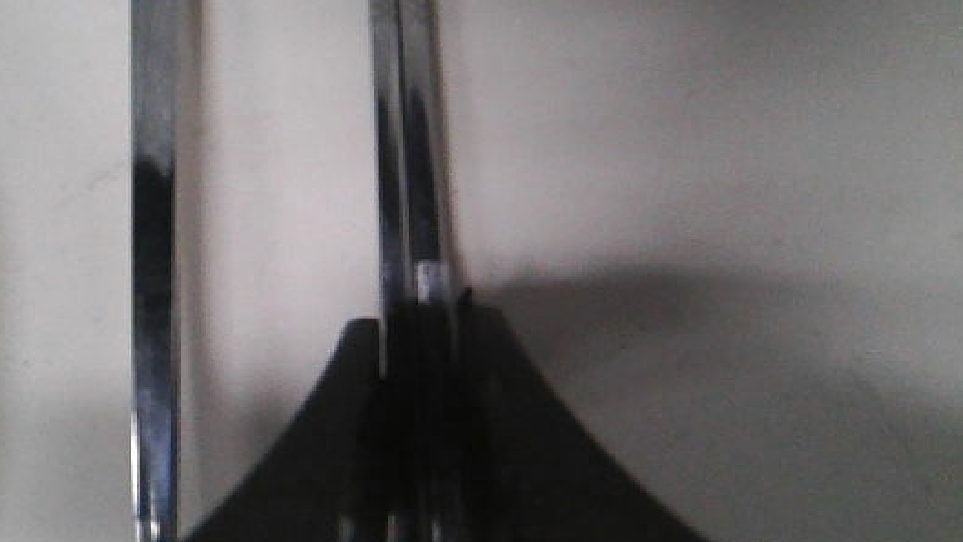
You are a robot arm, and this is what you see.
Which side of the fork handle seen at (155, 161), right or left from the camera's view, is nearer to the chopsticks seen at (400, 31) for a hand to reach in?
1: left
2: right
2
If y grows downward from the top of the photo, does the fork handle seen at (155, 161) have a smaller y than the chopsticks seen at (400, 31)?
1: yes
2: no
2
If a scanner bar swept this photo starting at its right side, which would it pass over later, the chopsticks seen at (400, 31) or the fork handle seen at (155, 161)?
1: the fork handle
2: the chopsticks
1
